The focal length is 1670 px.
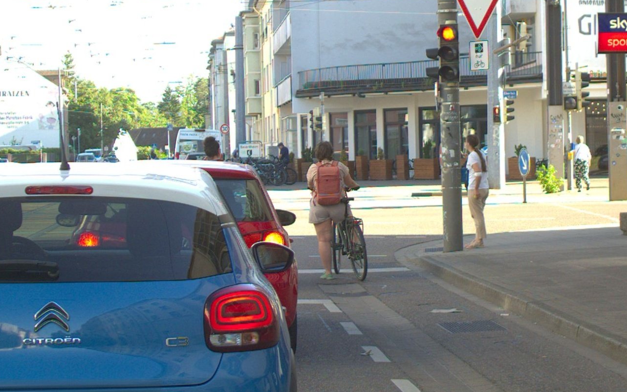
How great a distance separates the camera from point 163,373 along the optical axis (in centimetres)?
561

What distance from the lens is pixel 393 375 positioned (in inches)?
461

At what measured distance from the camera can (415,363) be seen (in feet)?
40.5

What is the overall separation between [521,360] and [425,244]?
14191 millimetres

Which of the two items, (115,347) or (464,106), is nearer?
(115,347)

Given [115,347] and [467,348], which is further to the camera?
[467,348]

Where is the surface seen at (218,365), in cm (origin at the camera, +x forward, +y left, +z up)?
(567, 32, -57)

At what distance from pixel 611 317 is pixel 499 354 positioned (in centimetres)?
151

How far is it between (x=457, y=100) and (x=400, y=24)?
615 cm

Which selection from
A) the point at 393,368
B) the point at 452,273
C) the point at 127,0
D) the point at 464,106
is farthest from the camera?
the point at 464,106

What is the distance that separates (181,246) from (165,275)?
169mm

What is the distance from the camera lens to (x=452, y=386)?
11259 mm

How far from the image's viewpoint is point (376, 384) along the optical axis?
11.1m

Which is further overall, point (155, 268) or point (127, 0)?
point (127, 0)

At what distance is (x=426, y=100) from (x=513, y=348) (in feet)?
190

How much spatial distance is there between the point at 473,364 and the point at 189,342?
6840 mm

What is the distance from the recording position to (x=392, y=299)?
710 inches

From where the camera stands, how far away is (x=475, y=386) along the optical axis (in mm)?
11218

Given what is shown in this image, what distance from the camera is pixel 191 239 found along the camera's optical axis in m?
5.73

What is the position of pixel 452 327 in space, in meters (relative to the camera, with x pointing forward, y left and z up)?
(14.89, -1.23, -1.16)

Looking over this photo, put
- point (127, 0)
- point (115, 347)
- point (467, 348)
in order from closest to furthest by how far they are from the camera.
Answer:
point (115, 347)
point (467, 348)
point (127, 0)

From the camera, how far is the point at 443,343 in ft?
45.0

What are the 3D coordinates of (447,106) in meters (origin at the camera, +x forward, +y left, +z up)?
(70.04, -5.61, 3.73)
